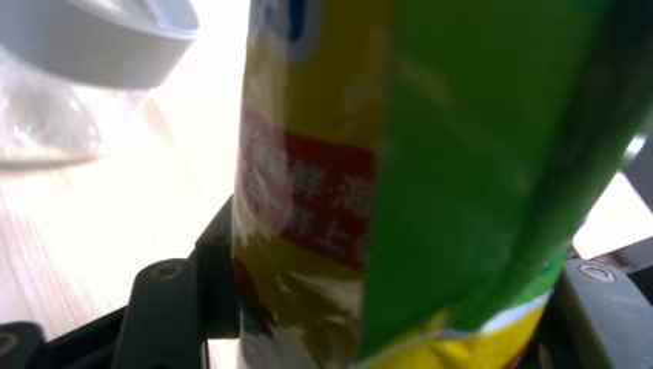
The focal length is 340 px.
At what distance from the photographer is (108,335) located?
0.220ft

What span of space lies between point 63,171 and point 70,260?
49 mm

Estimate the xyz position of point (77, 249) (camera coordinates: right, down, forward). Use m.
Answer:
(-0.120, 0.032, 0.161)

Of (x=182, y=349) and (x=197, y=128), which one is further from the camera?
(x=197, y=128)

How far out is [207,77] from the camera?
0.315 metres

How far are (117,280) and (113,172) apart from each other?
0.211 feet

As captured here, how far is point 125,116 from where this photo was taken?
0.187 meters

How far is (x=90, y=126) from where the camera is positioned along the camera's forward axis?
0.571 ft

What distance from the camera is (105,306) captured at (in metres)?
0.158

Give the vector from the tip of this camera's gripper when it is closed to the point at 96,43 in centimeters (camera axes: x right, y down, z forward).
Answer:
(-9.5, -5.9, 1.2)

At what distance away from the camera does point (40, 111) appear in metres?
0.153

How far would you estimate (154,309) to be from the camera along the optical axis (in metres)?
0.062

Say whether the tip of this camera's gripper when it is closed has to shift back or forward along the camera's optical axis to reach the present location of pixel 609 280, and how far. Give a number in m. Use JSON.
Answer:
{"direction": "back", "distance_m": 0.044}

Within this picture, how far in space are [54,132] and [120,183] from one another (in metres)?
0.043

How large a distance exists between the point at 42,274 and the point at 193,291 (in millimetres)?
127

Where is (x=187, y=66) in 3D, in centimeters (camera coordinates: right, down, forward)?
(-12.4, -10.5, 29.9)

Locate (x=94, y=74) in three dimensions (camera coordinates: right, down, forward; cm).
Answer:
(-9.5, -4.5, 13.7)

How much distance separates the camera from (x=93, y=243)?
0.167 meters

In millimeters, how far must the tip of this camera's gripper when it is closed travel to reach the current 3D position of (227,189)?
171

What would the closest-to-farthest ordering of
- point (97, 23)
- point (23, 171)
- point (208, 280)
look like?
point (208, 280) < point (97, 23) < point (23, 171)

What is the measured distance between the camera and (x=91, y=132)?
0.178 meters

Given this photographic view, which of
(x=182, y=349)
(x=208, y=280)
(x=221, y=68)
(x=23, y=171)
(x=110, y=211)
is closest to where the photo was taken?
(x=182, y=349)

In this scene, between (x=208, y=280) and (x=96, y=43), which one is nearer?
(x=208, y=280)

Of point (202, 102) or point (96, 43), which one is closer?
point (96, 43)

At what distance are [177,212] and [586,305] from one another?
21.1cm

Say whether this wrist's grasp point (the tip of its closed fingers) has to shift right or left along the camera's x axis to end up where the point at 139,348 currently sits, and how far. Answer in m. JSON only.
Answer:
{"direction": "left", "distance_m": 0.039}

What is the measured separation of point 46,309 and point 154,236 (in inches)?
2.43
